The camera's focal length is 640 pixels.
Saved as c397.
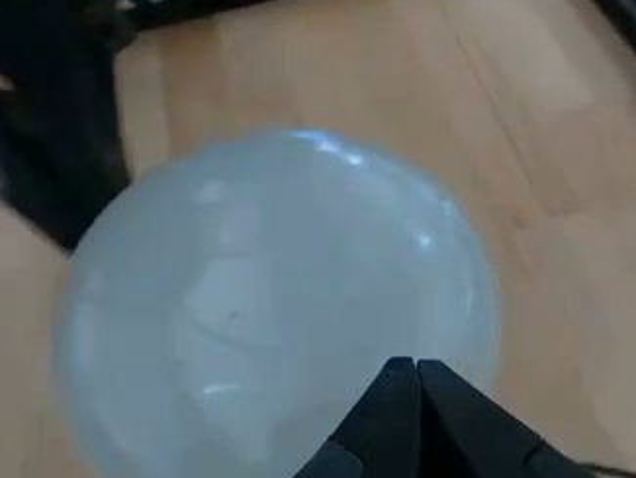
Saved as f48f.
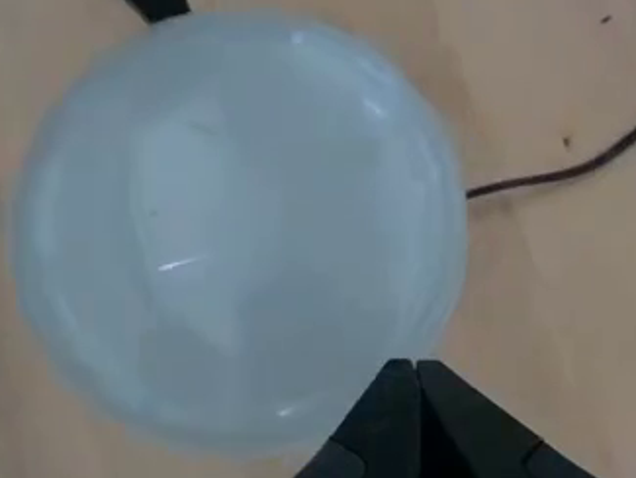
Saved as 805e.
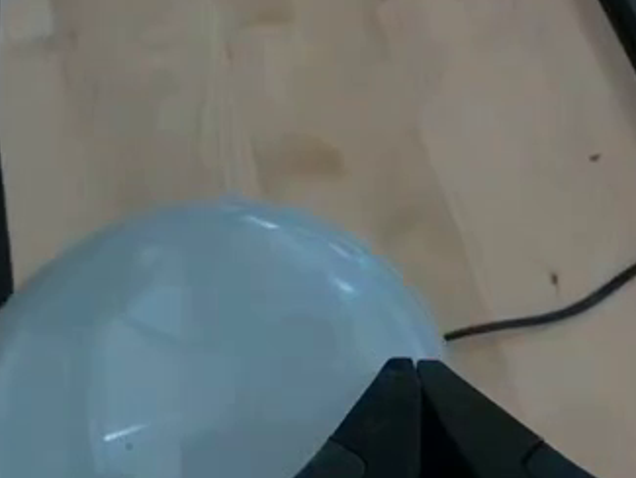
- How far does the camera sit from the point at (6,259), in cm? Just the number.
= 12.7
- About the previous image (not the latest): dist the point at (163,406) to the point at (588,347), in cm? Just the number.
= 21.9
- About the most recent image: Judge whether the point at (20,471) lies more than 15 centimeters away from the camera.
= No.
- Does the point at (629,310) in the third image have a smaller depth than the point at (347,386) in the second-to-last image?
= No.
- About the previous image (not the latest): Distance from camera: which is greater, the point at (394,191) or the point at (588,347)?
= point at (588,347)
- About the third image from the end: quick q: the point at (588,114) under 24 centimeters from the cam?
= No.
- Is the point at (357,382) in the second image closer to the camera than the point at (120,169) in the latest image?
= Yes.
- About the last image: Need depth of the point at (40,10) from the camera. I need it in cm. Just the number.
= 35.8
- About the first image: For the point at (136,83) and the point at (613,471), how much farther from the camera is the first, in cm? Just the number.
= 18.5
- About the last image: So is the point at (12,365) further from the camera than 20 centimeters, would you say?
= No.
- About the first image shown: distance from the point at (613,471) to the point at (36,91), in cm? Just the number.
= 24.6
